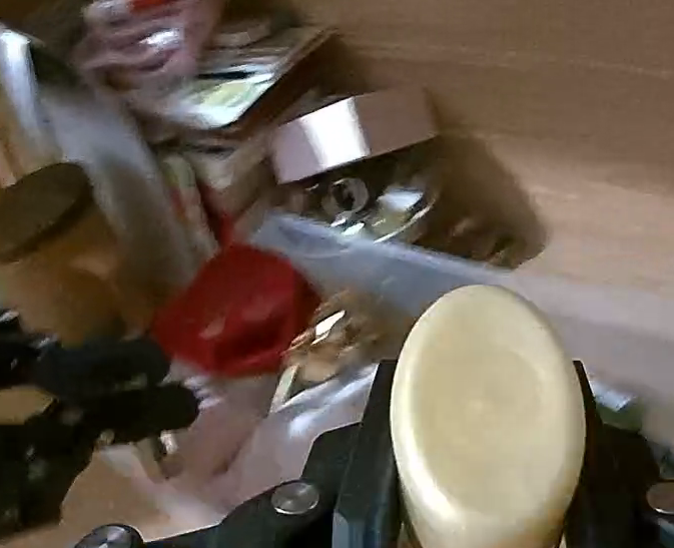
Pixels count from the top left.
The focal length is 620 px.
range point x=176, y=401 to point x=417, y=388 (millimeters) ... 135
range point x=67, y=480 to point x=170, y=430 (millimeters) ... 49
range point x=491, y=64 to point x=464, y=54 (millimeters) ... 17
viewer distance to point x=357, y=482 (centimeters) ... 8.7
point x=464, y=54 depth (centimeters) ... 32.6
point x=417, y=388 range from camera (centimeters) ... 9.1
